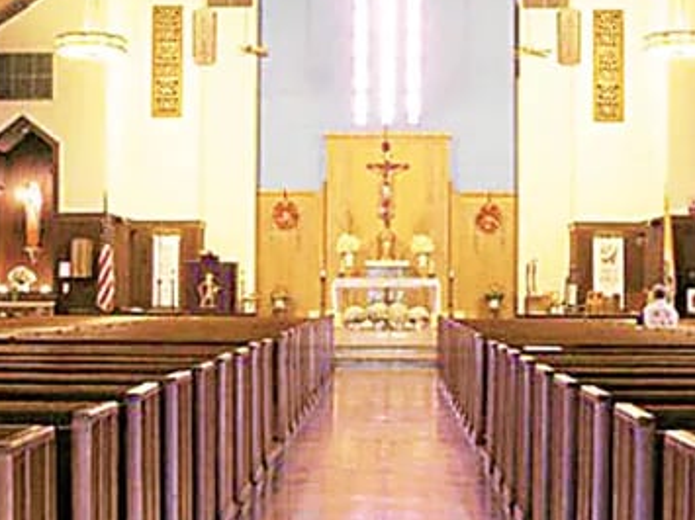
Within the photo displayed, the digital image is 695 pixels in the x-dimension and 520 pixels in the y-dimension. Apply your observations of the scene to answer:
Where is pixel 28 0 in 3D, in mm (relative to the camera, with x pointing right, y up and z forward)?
(-4725, 3845, 20902)

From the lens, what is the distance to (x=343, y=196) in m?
22.8

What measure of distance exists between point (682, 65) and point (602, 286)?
3.54m

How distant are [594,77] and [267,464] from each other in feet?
48.6

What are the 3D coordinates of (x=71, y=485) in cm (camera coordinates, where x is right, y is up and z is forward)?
(-69, -56, 349)

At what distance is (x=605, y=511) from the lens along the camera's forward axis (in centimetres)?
395

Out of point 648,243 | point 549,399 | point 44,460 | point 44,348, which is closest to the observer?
point 44,460

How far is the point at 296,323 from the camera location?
12.6m

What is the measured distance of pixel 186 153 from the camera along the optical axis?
2169 centimetres

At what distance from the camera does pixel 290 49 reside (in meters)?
24.0

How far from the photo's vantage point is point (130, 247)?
842 inches

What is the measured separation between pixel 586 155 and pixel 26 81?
857 cm

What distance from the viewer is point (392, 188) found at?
74.7 ft

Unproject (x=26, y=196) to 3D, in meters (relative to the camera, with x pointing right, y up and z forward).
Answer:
(-4.79, 0.95, 21.01)

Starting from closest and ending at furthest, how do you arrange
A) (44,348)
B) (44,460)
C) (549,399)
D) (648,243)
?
1. (44,460)
2. (549,399)
3. (44,348)
4. (648,243)

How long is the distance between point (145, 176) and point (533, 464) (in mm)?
16430

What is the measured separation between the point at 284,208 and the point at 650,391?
18.5 metres

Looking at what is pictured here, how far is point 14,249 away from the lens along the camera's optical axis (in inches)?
824

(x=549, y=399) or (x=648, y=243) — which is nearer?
(x=549, y=399)

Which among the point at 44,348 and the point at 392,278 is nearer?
the point at 44,348

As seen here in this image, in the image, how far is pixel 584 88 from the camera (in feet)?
70.7

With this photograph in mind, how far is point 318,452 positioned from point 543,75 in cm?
1437
